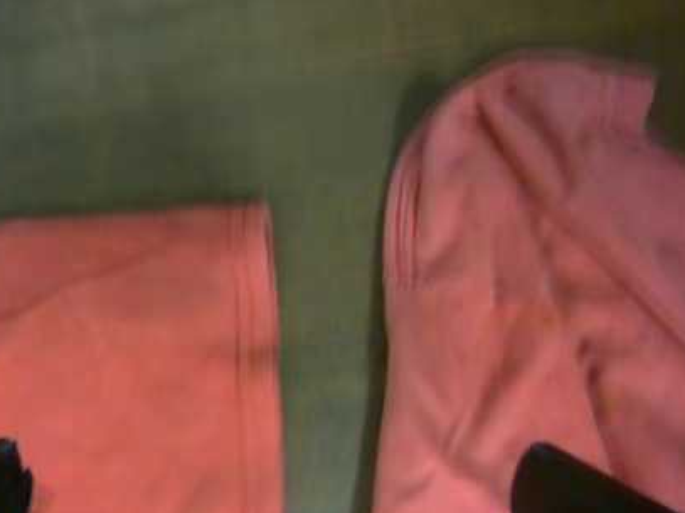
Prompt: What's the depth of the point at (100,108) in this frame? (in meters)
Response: 0.229 m from the camera.

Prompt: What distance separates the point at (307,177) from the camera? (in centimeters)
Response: Roughly 23.4 cm.

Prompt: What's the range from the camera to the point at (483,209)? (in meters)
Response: Depth: 0.223 m.

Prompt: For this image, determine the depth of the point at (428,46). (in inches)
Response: The camera is 10.0 in from the point at (428,46).

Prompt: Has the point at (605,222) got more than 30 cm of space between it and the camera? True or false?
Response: false

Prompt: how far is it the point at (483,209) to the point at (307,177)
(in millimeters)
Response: Just about 72 mm.

